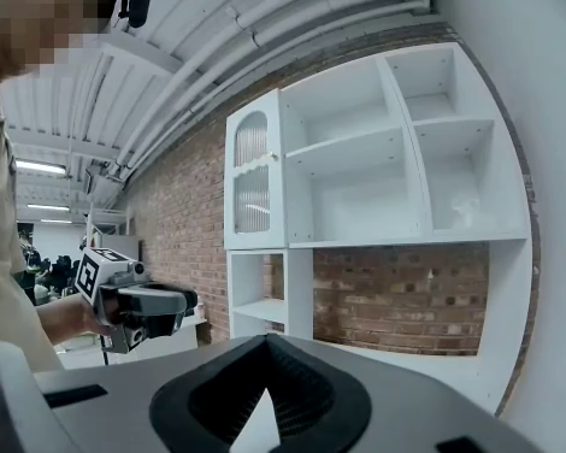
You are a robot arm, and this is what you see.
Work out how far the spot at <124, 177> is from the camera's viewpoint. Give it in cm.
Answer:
The distance between the lens and the spot at <124, 177> is 240.5 cm.
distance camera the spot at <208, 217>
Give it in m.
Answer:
The spot at <208, 217> lies at roughly 1.348 m from the camera.
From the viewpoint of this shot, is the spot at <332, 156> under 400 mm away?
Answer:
No.
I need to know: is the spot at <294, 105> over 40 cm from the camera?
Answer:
Yes.
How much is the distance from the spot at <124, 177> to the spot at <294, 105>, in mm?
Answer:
Straight-line distance, the spot at <124, 177> to the spot at <294, 105>: 3157 mm.
